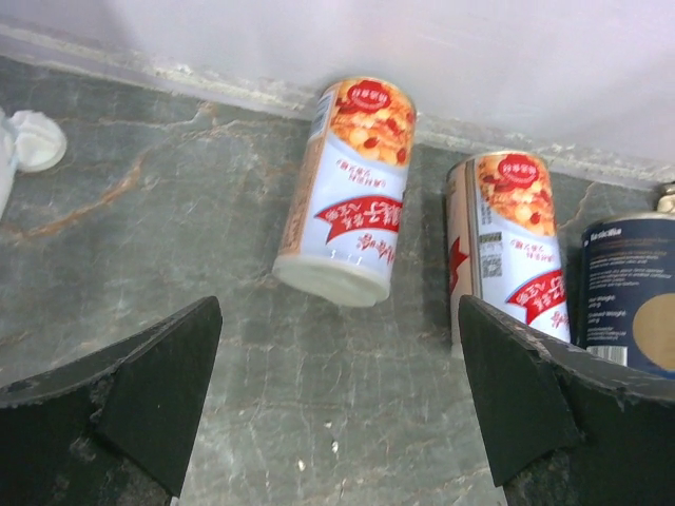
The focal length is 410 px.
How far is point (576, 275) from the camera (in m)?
0.306
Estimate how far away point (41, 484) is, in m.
0.063
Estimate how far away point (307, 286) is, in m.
0.230
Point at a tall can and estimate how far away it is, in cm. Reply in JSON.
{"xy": [341, 234], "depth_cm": 20.7}
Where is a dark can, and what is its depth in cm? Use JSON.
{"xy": [627, 320], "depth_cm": 23.7}
